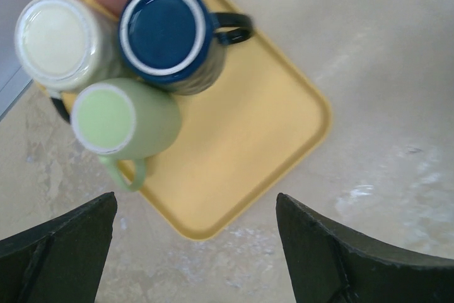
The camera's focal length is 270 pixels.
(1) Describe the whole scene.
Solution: Mugs in pale green, dark blue and off-white are grouped at one end of a yellow tray, leaving the rest of it mostly empty. The tray rests on a greyish surface, and two dark gripper fingers reach in from the bottom of the view.
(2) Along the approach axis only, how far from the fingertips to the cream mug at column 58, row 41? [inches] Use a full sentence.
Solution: The axial distance from the jaws to the cream mug at column 58, row 41 is 5.8 inches.
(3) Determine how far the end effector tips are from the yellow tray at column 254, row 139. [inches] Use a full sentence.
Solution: Measured from the fingertips, the yellow tray at column 254, row 139 is 6.7 inches away.
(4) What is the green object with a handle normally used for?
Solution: Holding drinks
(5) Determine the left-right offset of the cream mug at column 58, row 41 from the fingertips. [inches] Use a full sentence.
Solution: In the left-right direction, the cream mug at column 58, row 41 is displaced from the claw by 4.8 inches left.
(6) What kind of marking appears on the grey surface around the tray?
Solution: Mottled, pale blotches
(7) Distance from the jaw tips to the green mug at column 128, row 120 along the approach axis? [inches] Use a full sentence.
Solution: Along the gripper's pointing direction, the green mug at column 128, row 120 lies ahead of the fingertips by 3.3 inches.
